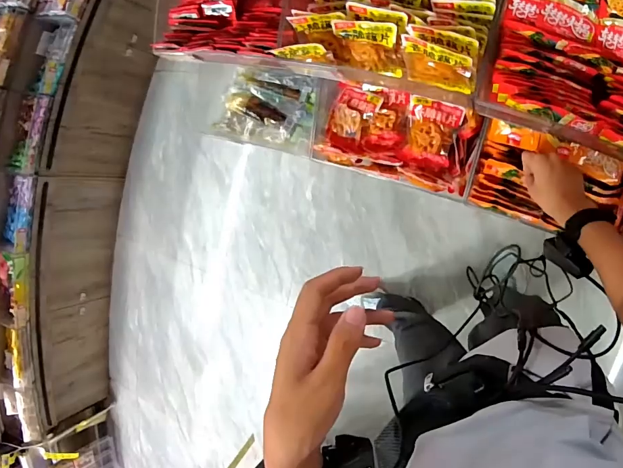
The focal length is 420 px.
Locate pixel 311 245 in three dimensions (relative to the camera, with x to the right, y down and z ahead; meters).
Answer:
(0.000, 0.044, 1.580)

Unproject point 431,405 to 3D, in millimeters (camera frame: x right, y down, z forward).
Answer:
(124, 185, 409)

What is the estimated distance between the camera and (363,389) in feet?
5.916

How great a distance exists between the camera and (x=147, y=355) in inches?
77.81

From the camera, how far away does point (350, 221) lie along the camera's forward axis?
4.852ft

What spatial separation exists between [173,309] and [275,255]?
641 mm

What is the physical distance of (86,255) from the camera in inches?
70.73

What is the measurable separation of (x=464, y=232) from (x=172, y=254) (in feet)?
4.061

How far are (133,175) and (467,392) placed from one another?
1.958m

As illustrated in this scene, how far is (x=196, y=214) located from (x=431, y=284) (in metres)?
1.030

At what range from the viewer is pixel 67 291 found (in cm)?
174.6

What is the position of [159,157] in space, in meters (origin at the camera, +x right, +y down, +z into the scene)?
(-0.746, -0.369, 1.887)

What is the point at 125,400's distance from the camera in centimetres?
218.9

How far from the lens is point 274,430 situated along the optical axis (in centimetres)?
27.4

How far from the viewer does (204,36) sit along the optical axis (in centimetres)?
68.5

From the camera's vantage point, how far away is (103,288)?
81.14 inches
